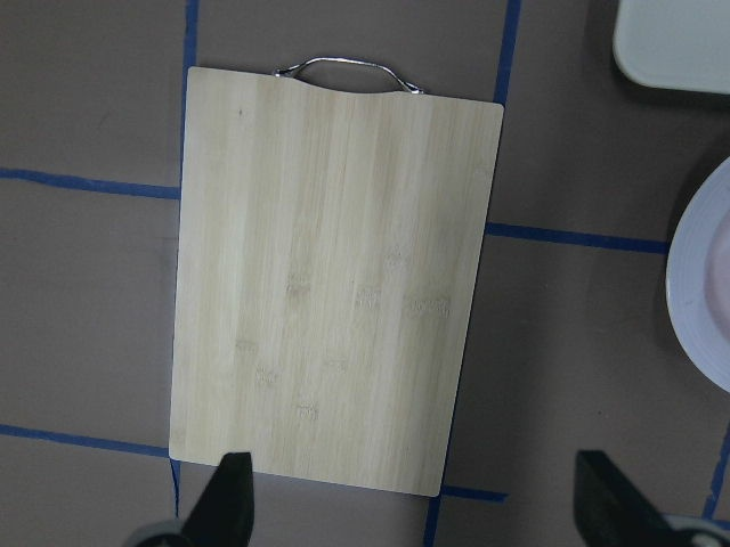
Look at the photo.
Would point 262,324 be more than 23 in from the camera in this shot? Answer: Nope.
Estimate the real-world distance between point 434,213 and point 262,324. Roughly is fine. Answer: 7 in.
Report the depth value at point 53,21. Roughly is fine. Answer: 16 in.
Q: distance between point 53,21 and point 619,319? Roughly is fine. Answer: 20 in.
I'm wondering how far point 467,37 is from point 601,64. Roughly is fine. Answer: 4 in.
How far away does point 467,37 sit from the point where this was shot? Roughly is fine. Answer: 16 in.
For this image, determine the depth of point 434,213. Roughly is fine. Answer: 16 in.
